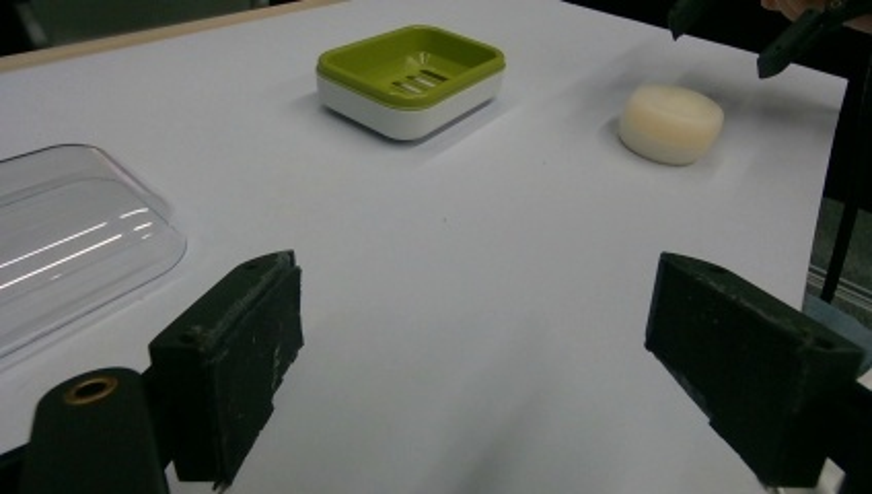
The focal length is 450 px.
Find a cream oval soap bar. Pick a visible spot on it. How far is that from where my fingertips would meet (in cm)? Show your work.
Where the fingertips would meet: at (476, 272), depth ≈ 11.2 cm
Cream oval soap bar: at (671, 124), depth ≈ 29.9 cm
Ahead = object depth - fingertip depth = 29.9 - 11.2 = 18.7 cm
Right of the fingertips ≈ 15.0 cm
Down from the fingertips ≈ -8.9 cm
Total distance = √(ahead² + right² + down²) = √(18.7² + 15.0² + (-8.9)²) = 25.6 cm
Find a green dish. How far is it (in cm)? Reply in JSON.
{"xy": [408, 66], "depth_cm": 36.6}
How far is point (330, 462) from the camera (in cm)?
15.0
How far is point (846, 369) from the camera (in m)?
0.06
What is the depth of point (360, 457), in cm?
15.2
